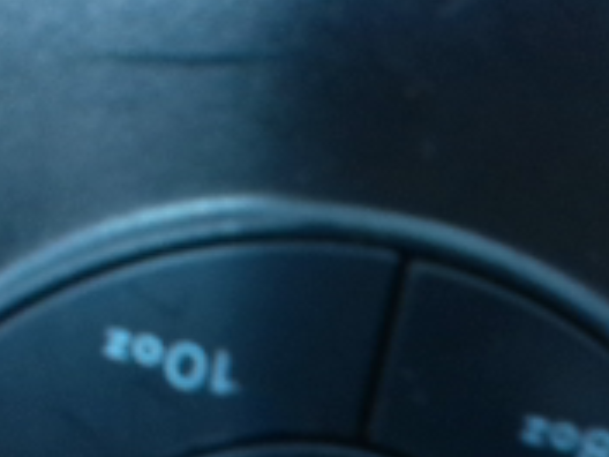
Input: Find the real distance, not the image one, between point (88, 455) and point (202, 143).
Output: 2.2 cm.
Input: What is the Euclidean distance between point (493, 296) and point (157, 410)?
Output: 2.3 cm.
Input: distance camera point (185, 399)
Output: 6.8 cm.
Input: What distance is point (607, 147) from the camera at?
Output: 6.4 cm.
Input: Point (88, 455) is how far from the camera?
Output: 6.9 cm.
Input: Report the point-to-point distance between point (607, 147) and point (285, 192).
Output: 2.0 cm.
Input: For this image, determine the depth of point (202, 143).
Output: 6.5 cm.
